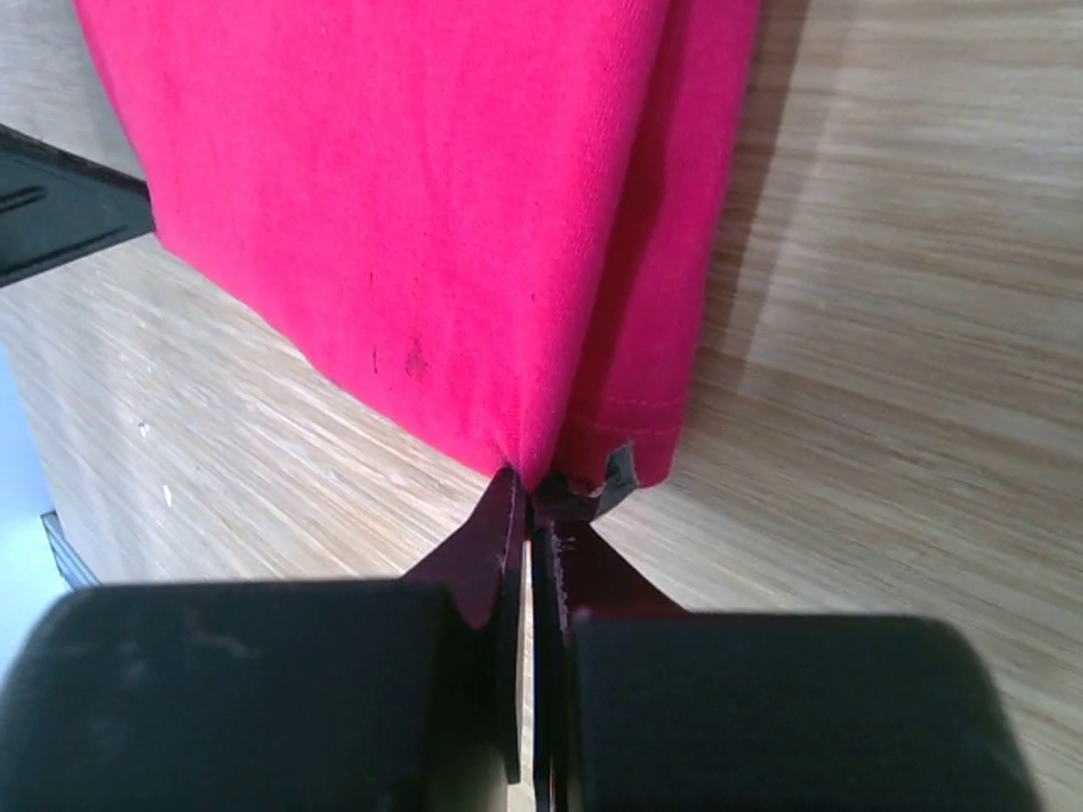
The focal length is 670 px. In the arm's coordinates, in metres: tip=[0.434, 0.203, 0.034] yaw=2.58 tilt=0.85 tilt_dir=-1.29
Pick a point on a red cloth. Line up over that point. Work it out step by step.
Red cloth: at (457, 193)
Where the gripper would land: (582, 458)
Gap right in the image ≈ -0.015 m
Gap up in the image ≈ 0.063 m
Image right, in the arm's axes = (cos(yaw), sin(yaw)) = (cos(2.58), sin(2.58)) = (-0.846, 0.533)
Image up, in the arm's axes = (-sin(yaw), cos(yaw)) = (-0.533, -0.846)
Move = gap right * image right + gap up * image up = -0.015 * (-0.846, 0.533) + 0.063 * (-0.533, -0.846) = (-0.021, -0.061) m
Goal = tip + move = (0.434, 0.203) + (-0.021, -0.061) = (0.413, 0.142) m
Distance to move = sqrt((-0.021)^2 + (-0.061)^2) = 0.065 m
Lined up before the move (within 0.02 m)? 0.065 >= 0.02, so no
